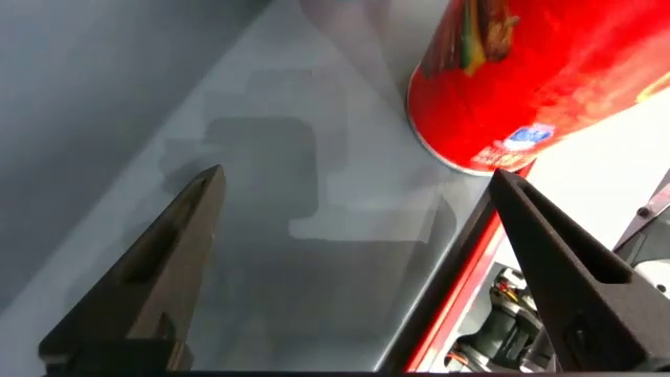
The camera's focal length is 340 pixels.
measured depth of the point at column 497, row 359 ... 87.5 cm
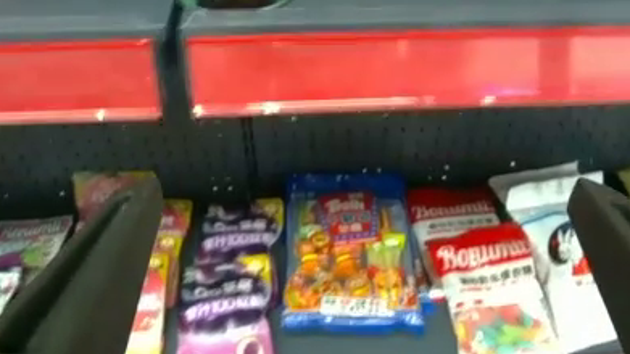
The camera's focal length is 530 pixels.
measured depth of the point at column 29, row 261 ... 65.5 cm
